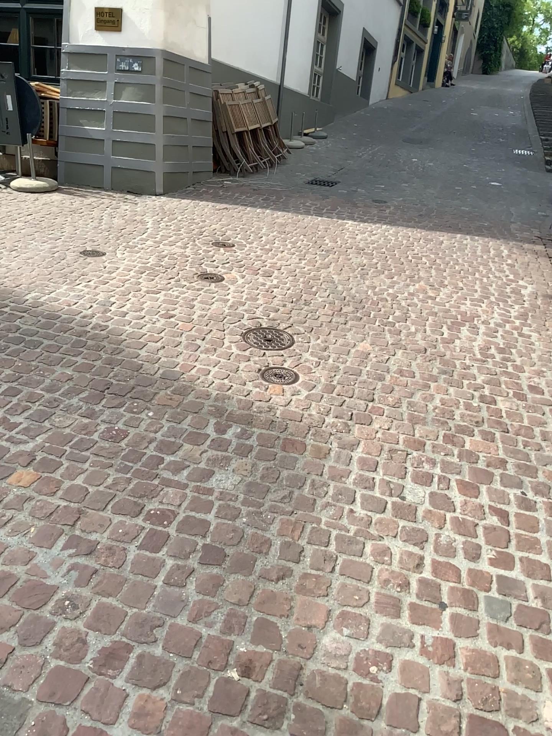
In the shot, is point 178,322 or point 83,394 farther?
point 178,322

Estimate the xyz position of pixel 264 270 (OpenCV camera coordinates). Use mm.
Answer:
(-77, -661, 4504)

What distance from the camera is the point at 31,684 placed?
5.04ft

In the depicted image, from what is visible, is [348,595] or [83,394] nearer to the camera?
[348,595]

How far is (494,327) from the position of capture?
389 cm

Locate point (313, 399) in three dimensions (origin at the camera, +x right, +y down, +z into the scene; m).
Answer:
(0.18, 0.19, 2.93)

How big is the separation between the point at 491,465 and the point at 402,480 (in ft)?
1.43

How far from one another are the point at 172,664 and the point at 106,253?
355 cm

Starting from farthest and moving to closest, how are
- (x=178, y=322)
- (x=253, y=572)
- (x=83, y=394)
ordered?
(x=178, y=322) > (x=83, y=394) > (x=253, y=572)

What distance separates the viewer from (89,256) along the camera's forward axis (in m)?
4.53

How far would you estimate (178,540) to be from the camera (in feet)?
6.63

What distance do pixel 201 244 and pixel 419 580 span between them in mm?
3556

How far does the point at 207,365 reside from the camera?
3.13 metres

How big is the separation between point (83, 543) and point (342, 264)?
334 cm

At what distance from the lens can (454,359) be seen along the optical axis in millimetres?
3441

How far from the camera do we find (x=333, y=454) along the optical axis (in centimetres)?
256

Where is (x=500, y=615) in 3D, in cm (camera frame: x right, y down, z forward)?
(69, 78, 187)

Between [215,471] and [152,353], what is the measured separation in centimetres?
101

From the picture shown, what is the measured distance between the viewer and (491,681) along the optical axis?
1.66 meters

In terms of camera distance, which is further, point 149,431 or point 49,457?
point 149,431

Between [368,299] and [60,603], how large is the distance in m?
2.95

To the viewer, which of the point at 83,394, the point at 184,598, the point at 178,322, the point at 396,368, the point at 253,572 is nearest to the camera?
the point at 184,598

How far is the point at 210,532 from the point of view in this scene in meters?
2.08
